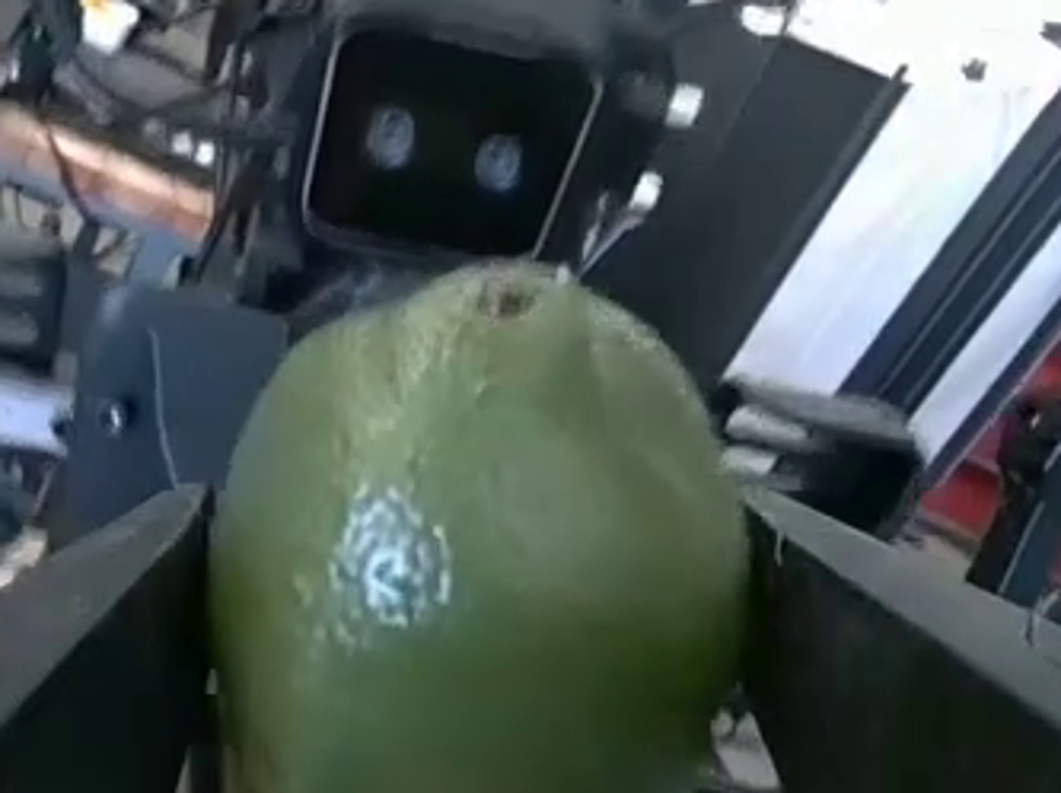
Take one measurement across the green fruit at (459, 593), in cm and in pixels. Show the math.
Actual size ≈ 4.6 cm
Opposite edges: (211, 593), (743, 593)
Size in pixels = 743 − 211 = 532 px
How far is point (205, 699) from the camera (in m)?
0.10
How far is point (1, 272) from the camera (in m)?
0.16
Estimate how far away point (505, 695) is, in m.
0.08
